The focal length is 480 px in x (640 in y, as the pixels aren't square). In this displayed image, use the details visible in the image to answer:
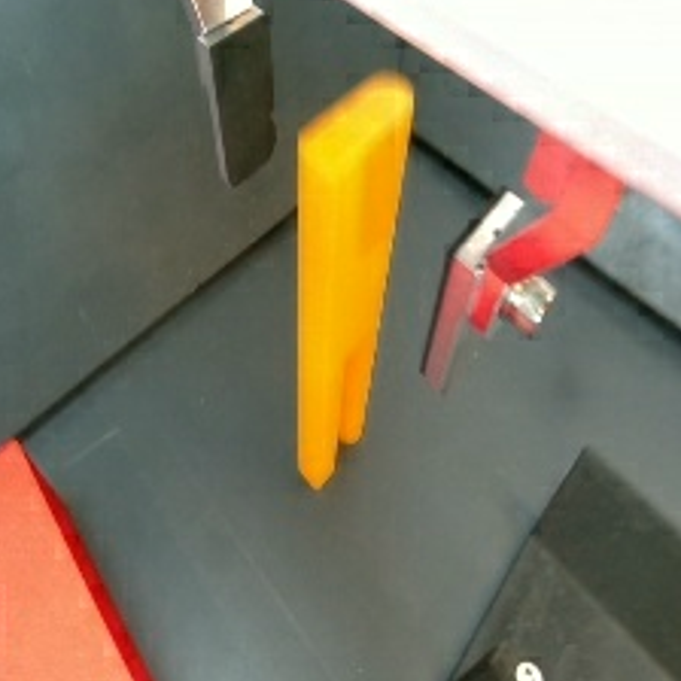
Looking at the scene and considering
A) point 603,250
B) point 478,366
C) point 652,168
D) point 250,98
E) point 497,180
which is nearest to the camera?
point 652,168

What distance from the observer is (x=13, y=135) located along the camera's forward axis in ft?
0.76

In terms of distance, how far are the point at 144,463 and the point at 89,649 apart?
0.09 metres

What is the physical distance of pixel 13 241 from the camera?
23.2 cm

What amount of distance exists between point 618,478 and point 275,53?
0.888ft

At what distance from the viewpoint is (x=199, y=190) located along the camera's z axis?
0.943 feet

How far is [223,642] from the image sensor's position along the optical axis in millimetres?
206

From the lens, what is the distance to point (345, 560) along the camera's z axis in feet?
0.75

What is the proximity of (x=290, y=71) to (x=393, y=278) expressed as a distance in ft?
0.42

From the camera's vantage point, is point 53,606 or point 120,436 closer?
point 53,606

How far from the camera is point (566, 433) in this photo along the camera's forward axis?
268mm

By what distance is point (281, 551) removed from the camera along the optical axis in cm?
22.7

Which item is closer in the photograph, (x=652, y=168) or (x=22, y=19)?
(x=652, y=168)

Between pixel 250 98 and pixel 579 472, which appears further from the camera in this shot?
pixel 579 472

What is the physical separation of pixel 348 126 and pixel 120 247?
18.3 cm

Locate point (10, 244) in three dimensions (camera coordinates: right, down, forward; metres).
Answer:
(-0.169, -0.037, 0.231)

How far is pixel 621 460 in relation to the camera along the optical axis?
0.26 m

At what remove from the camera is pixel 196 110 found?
28.4cm

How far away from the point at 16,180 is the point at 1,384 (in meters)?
0.08

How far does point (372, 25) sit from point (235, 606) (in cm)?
31.5

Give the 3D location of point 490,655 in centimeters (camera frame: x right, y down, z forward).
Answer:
(4.5, 7.2, 14.6)

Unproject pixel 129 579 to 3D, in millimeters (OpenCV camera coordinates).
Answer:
(-99, 84, 215)

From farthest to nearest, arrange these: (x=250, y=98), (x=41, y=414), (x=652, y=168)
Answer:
(x=41, y=414) → (x=250, y=98) → (x=652, y=168)
